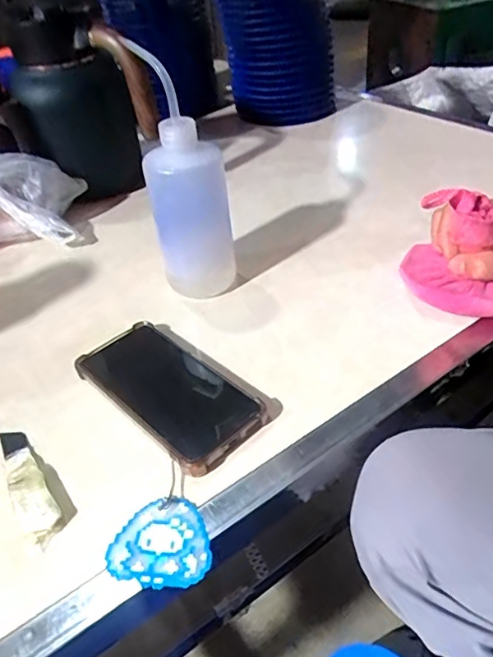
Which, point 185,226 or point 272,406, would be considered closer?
point 272,406

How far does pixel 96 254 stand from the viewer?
24.02 inches

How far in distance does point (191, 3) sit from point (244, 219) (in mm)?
555

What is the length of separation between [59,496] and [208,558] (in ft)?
0.372

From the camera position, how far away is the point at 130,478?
18.09 inches

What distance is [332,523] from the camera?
500 mm

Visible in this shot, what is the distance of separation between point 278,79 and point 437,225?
489mm

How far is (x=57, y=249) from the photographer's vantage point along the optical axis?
2.035 ft

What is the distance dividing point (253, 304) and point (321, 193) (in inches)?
9.70

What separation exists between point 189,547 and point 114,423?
0.552ft

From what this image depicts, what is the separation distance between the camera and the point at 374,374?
428mm

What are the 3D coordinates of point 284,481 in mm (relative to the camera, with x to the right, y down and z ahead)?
(26, 103, 356)

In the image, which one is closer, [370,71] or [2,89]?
[2,89]

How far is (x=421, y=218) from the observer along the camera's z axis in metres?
0.593

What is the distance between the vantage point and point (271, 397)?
0.416 meters

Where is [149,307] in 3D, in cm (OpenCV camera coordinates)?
(-9.5, -2.1, 52.0)

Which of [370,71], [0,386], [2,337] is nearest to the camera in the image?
[0,386]

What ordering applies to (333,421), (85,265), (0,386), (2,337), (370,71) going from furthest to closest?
(370,71) → (85,265) → (2,337) → (0,386) → (333,421)

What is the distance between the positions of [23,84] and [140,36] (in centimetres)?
28.0

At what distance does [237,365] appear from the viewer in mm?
448

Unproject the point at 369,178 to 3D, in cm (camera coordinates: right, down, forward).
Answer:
(16.2, -19.8, 69.7)

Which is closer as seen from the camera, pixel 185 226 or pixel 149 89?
pixel 185 226

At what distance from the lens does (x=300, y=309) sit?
0.504 m
